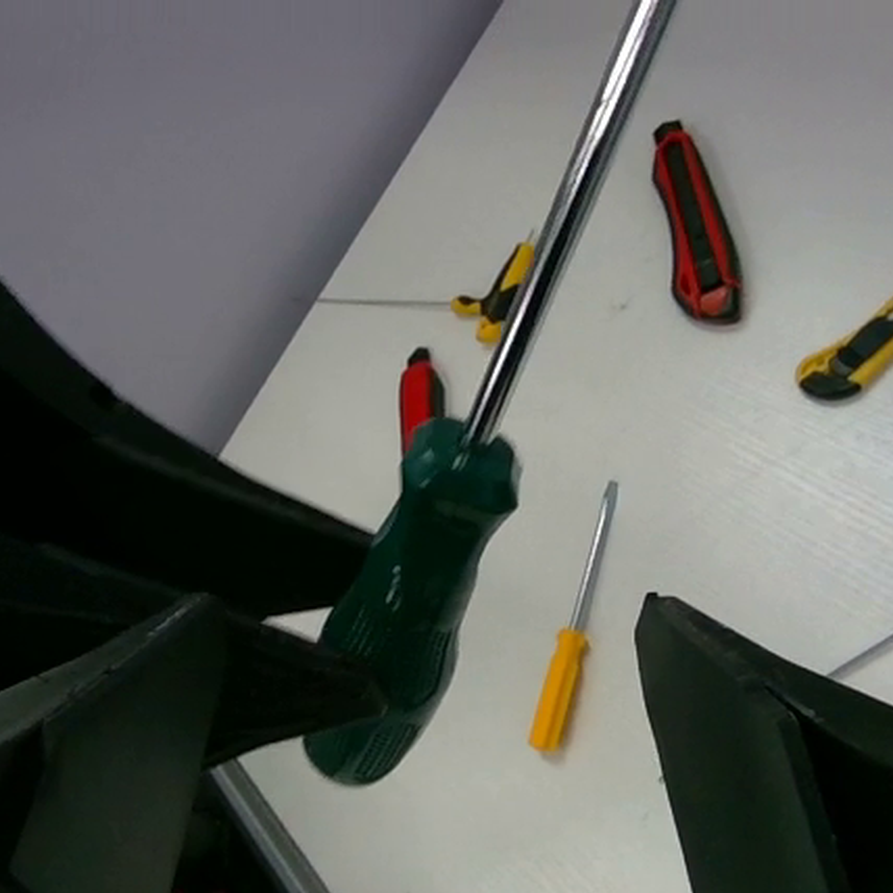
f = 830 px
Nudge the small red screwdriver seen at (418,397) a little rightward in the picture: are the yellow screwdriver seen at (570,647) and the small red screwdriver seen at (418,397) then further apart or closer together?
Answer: Closer together.
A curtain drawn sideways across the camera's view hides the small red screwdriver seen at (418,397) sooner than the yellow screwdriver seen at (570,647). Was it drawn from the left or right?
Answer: Left.
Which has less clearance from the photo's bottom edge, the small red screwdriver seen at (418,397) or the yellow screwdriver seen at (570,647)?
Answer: The yellow screwdriver.
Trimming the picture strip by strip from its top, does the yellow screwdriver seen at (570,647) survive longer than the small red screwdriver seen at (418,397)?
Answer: Yes.
